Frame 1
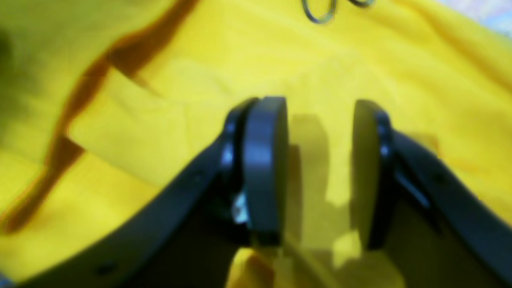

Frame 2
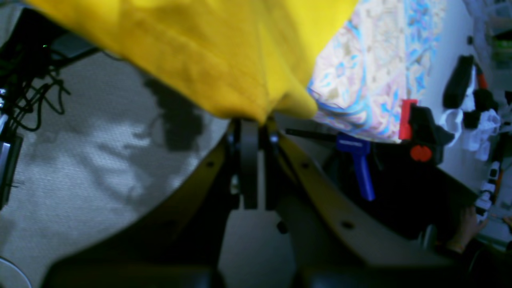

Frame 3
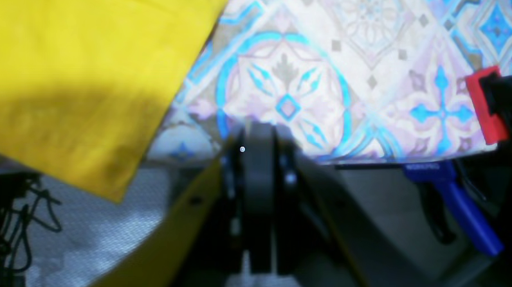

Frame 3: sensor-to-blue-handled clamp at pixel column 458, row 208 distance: 0.324 meters
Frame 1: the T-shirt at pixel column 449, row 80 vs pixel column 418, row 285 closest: Pixel column 418, row 285
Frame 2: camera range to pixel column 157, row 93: 0.825 meters
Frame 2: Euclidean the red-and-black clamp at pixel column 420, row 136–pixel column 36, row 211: 1.013 meters
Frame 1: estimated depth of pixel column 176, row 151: 0.174 meters
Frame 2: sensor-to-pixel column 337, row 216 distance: 0.059 meters
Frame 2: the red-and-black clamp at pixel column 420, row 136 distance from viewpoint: 0.295 meters
